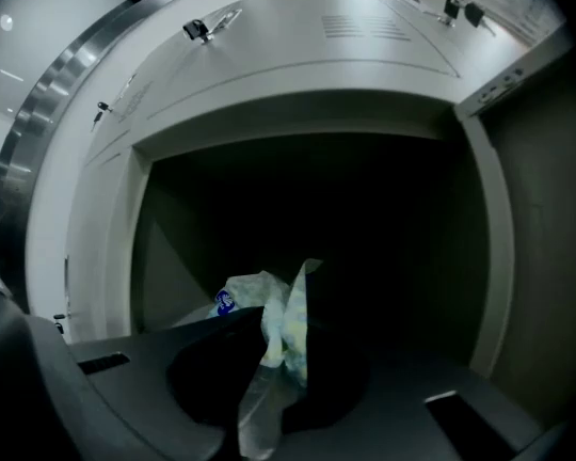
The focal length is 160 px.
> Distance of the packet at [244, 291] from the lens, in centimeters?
13.8 centimeters
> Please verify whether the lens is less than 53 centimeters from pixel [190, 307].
Yes
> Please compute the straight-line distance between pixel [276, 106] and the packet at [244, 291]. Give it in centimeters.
14.4 centimeters
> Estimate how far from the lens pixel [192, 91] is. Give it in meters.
0.093 meters
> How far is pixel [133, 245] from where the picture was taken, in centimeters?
13.8 centimeters
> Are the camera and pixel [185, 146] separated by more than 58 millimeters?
Yes
